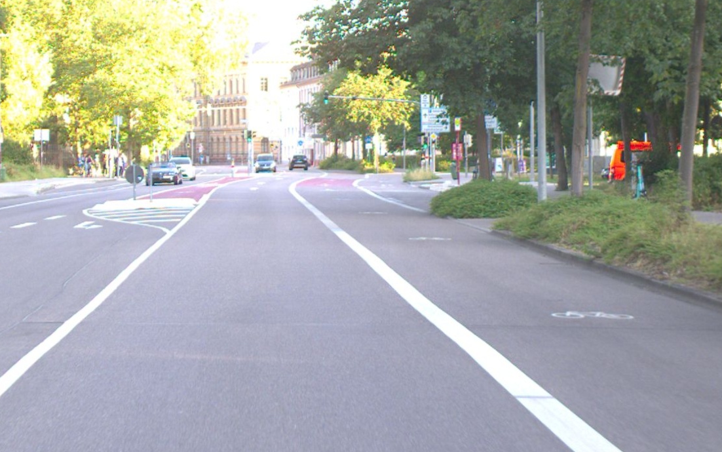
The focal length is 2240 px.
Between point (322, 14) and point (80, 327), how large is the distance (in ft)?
138

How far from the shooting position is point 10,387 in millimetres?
14073

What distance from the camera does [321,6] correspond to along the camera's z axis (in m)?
60.7

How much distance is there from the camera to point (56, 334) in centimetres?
1813

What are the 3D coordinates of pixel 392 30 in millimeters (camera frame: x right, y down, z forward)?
(810, -5091, 58866)

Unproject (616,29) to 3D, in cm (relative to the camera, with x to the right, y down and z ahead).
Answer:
(440, -335, 3876)

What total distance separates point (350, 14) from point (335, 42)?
1.15m

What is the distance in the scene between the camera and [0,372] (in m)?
15.0

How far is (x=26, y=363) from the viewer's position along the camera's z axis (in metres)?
15.5

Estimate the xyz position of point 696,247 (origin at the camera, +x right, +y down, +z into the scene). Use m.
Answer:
(4.21, 0.27, 28.31)

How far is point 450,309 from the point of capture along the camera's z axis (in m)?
21.8

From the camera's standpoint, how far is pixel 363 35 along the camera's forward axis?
58.3m

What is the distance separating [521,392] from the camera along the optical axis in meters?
14.2

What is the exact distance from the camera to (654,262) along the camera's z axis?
29.2m
